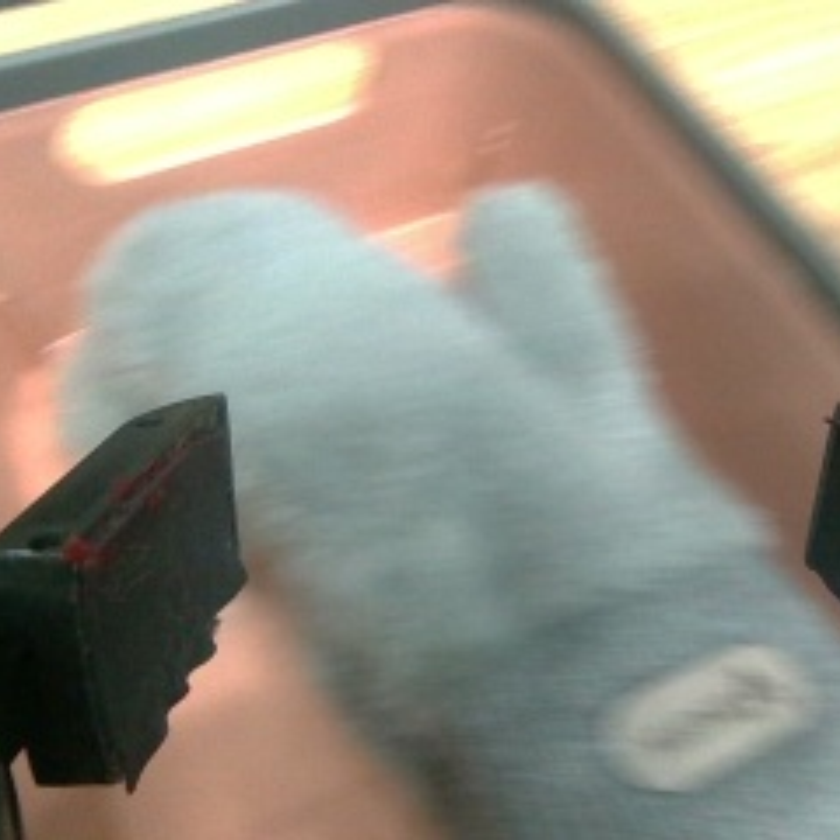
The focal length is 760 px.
**Tell me the width of the small white label in the real world. In cm, please.**
1.7 centimetres.

